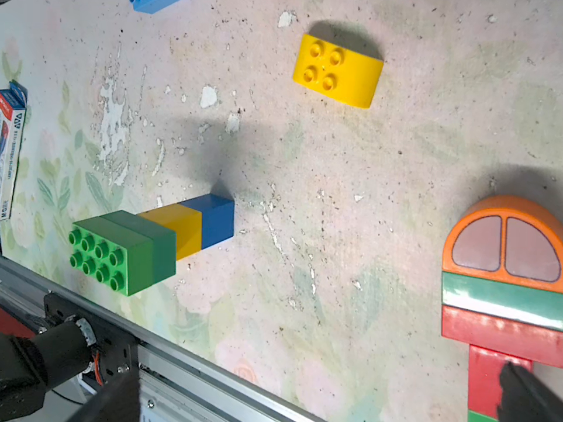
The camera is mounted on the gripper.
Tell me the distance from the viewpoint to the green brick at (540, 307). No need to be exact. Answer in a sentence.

I'd say 20cm.

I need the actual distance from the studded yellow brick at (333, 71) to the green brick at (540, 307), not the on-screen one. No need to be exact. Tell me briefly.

About 17cm.

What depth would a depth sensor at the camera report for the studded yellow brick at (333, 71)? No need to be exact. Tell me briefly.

Somewhere near 26cm.

